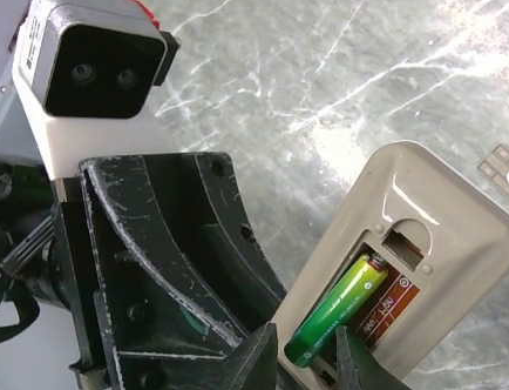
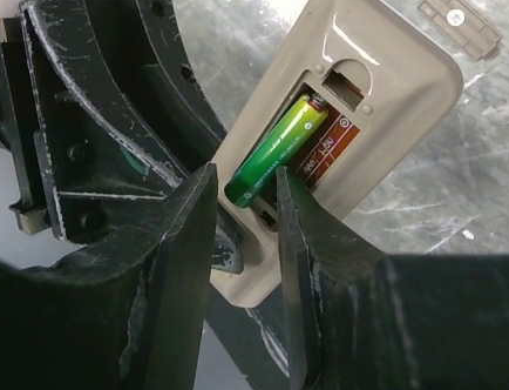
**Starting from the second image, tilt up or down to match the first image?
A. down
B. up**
B

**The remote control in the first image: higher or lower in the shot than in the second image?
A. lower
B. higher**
A

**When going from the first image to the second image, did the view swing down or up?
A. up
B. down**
B

